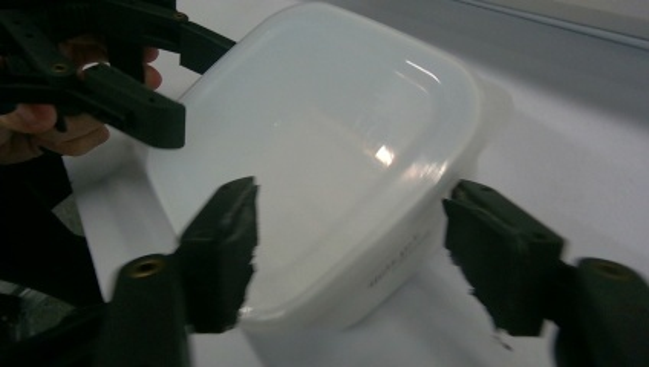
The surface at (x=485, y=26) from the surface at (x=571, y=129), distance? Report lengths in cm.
Roughly 8.8 cm
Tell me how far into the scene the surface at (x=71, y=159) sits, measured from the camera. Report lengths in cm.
Roughly 28.2 cm
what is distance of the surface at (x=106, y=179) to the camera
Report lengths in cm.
Roughly 25.3 cm
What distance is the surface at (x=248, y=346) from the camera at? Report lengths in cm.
Roughly 15.6 cm
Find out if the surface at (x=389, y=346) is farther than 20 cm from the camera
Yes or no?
No
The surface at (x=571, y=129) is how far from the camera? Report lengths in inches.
Roughly 6.2 in
